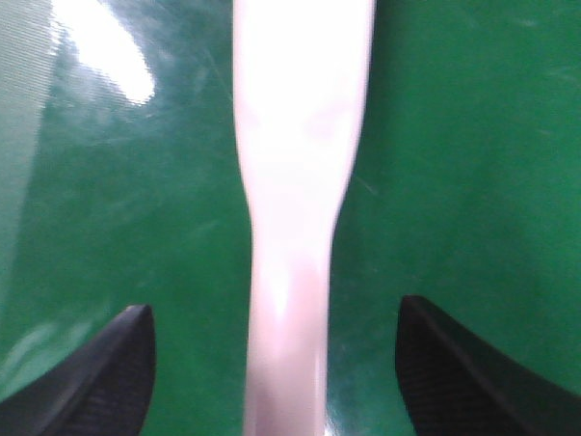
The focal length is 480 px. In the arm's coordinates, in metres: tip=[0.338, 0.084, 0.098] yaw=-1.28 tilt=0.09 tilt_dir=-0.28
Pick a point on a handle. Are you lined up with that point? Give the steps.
Handle: pixel (297, 145)
Where the gripper would land: (269, 290)
Offset right in the image ~ 0.009 m
Offset up in the image ~ 0.043 m
Image right, in the arm's axes = (cos(yaw), sin(yaw)) = (cos(-1.28), sin(-1.28)) = (0.287, -0.958)
Image up, in the arm's axes = (-sin(yaw), cos(yaw)) = (0.958, 0.287)
Move = offset right * image right + offset up * image up = 0.009 * (0.287, -0.958) + 0.043 * (0.958, 0.287) = (0.044, 0.004) m
Goal = tip + move = (0.338, 0.084) + (0.044, 0.004) = (0.382, 0.088) m
Length of the move = sqrt(0.044**2 + 0.004**2) = 0.044 m
Lined up (within 0.02 m)? 0.044 >= 0.02, so no
